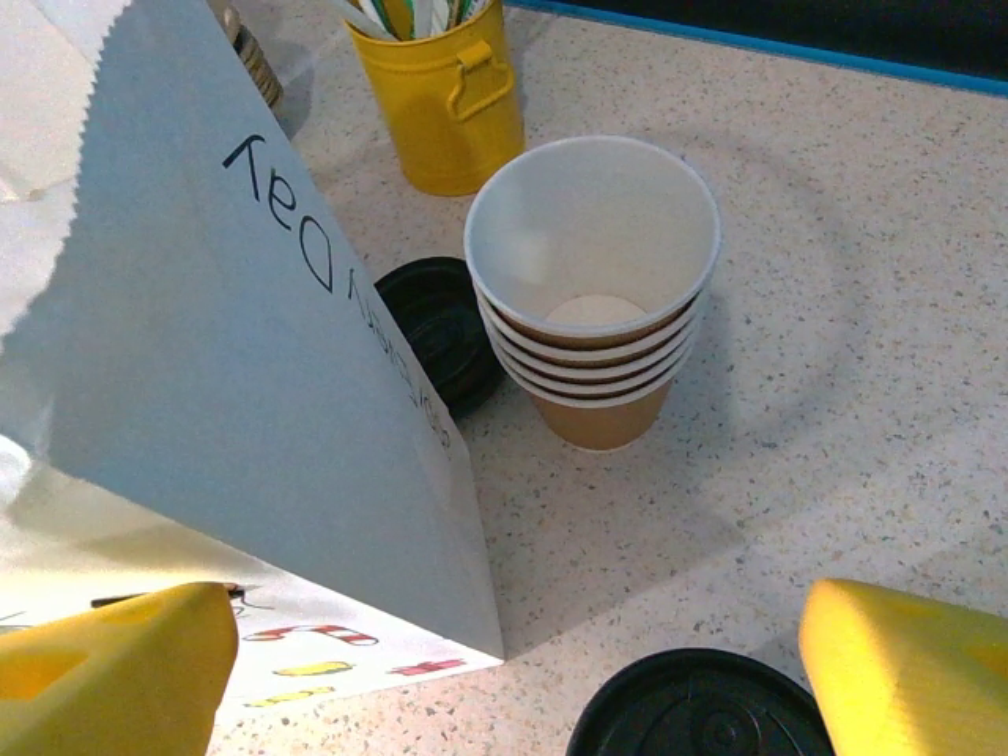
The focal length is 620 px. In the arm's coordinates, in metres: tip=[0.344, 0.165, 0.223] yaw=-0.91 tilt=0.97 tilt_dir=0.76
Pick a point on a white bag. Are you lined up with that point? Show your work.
White bag: pixel (208, 366)
Going straight down, the gripper lands at: (584, 687)
Gap right in the picture ~ -0.043 m
Gap up in the picture ~ 0.032 m
Picture right, in the arm's axes = (cos(yaw), sin(yaw)) = (cos(-0.91), sin(-0.91)) = (0.614, -0.790)
Picture up, in the arm's axes = (-sin(yaw), cos(yaw)) = (0.790, 0.614)
Move = gap right * picture right + gap up * picture up = -0.043 * (0.614, -0.790) + 0.032 * (0.790, 0.614) = (-0.001, 0.054) m
New position = tip + move = (0.344, 0.165) + (-0.001, 0.054) = (0.343, 0.219) m
Distance to move = sqrt((-0.001)**2 + 0.054**2) = 0.054 m
Lined up (within 0.02 m)? 0.054 >= 0.02, so no
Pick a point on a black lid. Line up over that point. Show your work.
Black lid: pixel (429, 295)
Going straight down, the gripper lands at: (584, 687)
Gap right in the picture ~ -0.074 m
Gap up in the picture ~ 0.201 m
Picture right, in the arm's axes = (cos(yaw), sin(yaw)) = (cos(-0.91), sin(-0.91)) = (0.614, -0.790)
Picture up, in the arm's axes = (-sin(yaw), cos(yaw)) = (0.790, 0.614)
Move = gap right * picture right + gap up * picture up = -0.074 * (0.614, -0.790) + 0.201 * (0.790, 0.614) = (0.113, 0.182) m
New position = tip + move = (0.344, 0.165) + (0.113, 0.182) = (0.457, 0.347) m
Distance to move = sqrt(0.113**2 + 0.182**2) = 0.214 m
Lined up already (within 0.02 m)? 0.214 >= 0.02, so no
